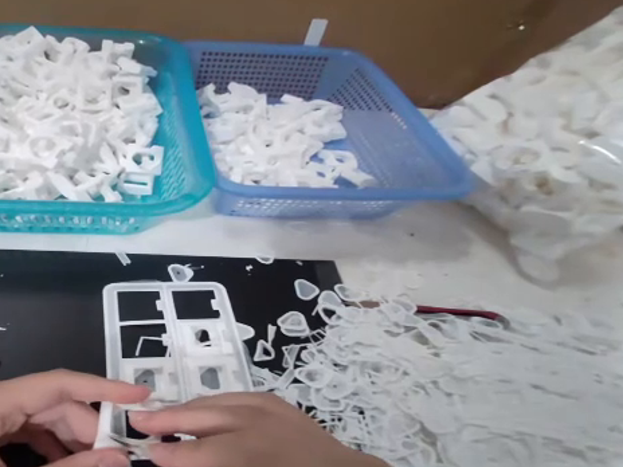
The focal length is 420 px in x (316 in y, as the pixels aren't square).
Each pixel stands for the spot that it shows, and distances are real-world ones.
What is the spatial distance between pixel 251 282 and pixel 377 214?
0.145m

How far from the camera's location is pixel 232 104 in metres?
0.425

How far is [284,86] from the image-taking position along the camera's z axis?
480 mm

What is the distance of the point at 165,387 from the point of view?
0.214 metres

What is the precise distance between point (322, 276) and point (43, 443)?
0.752ft

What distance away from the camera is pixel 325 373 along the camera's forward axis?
0.869ft

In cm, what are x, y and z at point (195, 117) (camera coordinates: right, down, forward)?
(-8.2, -11.5, 31.4)

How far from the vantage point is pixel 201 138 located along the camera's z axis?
296 mm

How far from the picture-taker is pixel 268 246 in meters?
0.331

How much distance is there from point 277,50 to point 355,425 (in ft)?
1.435

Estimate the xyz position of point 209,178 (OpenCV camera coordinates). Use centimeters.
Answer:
(-6.1, -4.8, 27.0)

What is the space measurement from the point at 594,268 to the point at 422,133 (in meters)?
0.190

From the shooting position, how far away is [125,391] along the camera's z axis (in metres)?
0.159

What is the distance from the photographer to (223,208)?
33.4 centimetres

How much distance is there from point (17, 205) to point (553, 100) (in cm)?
36.0

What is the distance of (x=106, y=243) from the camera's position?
10.80 inches

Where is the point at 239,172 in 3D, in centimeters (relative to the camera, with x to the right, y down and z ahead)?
(-5.4, -6.4, 34.0)
